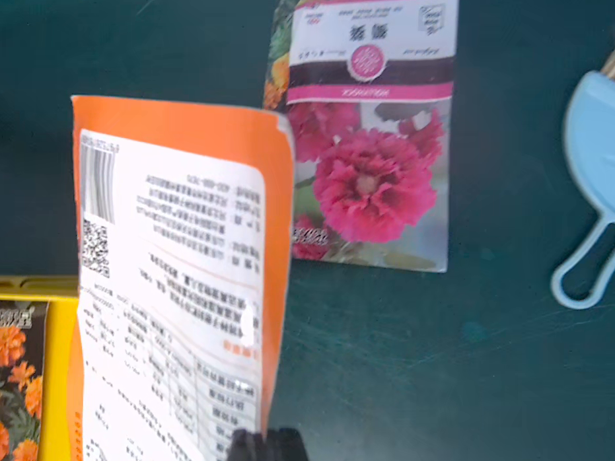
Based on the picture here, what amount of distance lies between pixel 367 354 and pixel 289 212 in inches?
9.18

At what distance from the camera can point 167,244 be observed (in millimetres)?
117

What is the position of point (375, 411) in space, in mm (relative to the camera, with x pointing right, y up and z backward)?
(42, -109, -304)

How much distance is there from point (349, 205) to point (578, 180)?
13.8 cm

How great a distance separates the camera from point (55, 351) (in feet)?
0.814

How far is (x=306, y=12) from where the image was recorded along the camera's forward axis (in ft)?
1.103

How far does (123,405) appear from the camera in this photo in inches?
5.44

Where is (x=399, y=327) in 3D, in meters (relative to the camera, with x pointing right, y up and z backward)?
(0.058, -0.059, -0.308)

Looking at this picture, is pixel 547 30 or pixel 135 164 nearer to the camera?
pixel 135 164

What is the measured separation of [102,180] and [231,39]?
24.2 cm

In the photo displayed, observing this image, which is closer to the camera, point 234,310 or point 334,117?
point 234,310

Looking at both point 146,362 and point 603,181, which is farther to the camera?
point 603,181

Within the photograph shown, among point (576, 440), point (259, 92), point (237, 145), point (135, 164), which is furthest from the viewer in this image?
point (259, 92)

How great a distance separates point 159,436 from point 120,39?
33.2cm

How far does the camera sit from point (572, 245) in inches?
11.79

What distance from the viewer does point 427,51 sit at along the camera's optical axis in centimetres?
32.1

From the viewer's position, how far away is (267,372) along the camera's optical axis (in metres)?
0.101

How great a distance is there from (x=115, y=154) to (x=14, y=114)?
320 mm

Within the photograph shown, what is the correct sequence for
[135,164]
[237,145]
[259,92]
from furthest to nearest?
[259,92] > [135,164] > [237,145]

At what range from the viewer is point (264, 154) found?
95mm

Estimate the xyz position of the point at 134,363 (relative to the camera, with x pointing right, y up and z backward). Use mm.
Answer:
(-54, -38, -132)

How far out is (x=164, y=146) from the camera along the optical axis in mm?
115

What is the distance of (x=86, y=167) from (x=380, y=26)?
253 mm
